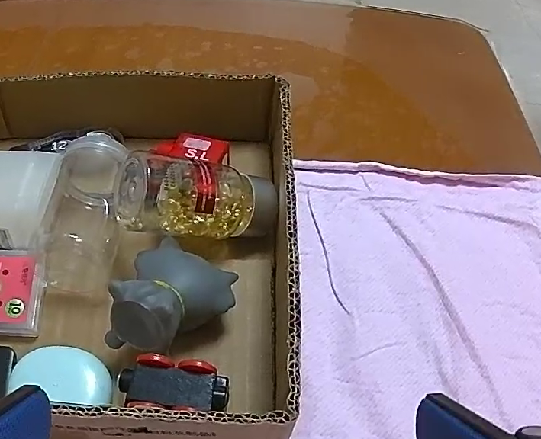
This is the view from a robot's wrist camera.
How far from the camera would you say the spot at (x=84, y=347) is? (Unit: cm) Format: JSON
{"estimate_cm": 31.7}
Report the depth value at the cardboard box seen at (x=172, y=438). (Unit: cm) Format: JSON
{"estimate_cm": 25.1}
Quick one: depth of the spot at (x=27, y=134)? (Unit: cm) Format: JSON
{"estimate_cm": 41.9}
